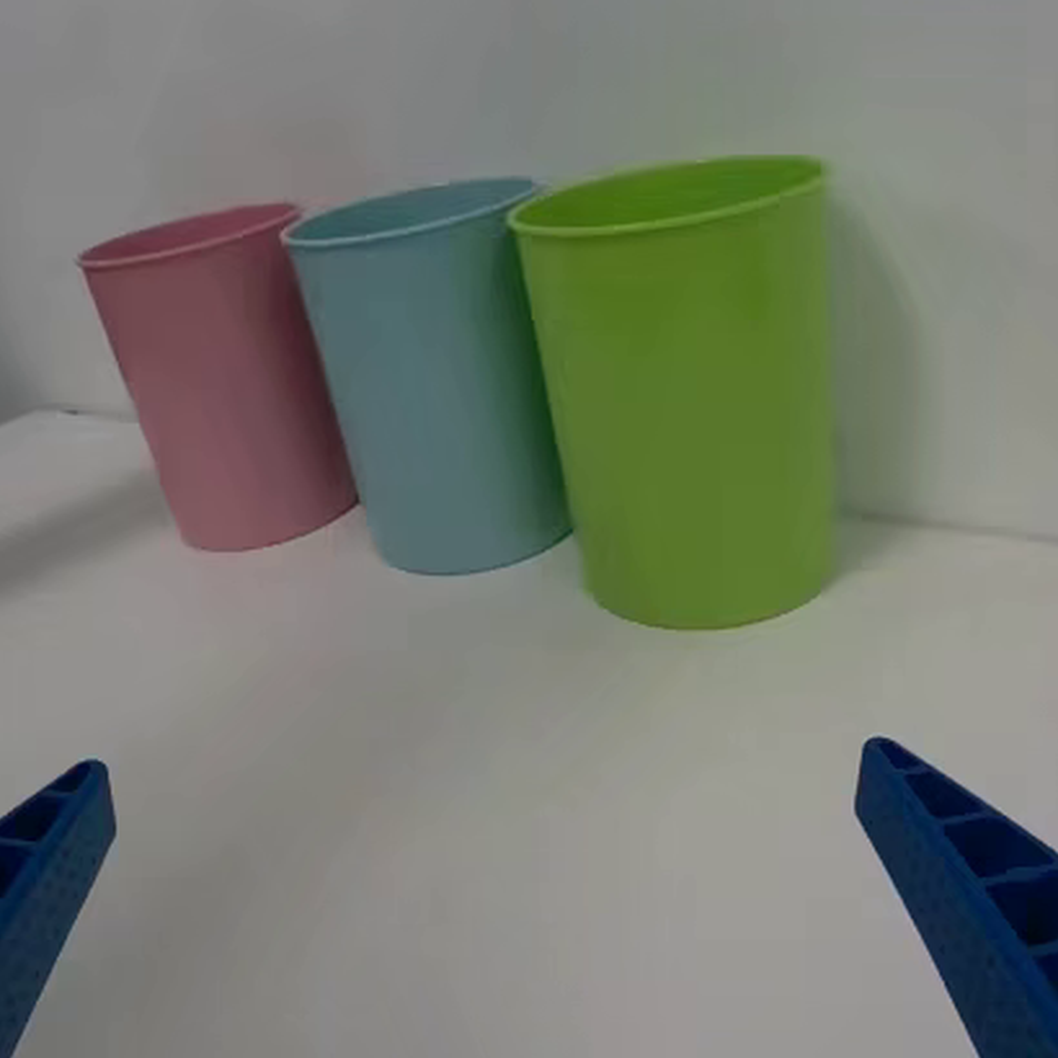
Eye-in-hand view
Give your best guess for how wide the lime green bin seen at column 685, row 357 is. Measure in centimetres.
It's about 13.5 cm across.
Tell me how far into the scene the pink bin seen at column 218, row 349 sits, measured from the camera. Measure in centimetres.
64.9 cm from the camera.
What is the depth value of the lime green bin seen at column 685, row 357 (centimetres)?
That's 45.8 cm.
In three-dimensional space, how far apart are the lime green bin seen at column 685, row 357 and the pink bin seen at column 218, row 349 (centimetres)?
Best guess: 32.3 cm.
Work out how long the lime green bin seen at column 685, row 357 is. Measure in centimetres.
25.0 cm.
